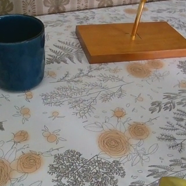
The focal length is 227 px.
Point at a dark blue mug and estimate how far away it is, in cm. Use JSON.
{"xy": [13, 50], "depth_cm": 28.3}
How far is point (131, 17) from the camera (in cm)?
56.0
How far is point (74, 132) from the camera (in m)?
0.292
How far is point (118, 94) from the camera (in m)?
0.349
